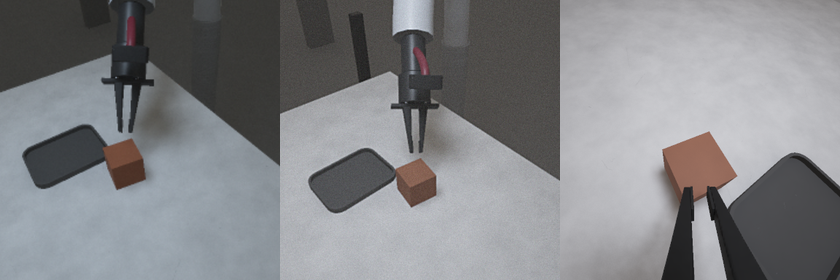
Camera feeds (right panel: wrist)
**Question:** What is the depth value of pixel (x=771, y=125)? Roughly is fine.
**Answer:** ~25 centimeters

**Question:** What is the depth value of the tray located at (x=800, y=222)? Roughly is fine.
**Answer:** ~18 centimeters

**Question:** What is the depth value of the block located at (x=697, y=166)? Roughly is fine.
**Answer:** ~14 centimeters

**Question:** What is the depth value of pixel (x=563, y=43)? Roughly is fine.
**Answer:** ~27 centimeters

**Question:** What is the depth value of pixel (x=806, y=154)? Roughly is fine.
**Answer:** ~23 centimeters

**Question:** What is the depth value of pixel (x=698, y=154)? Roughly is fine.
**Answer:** ~15 centimeters

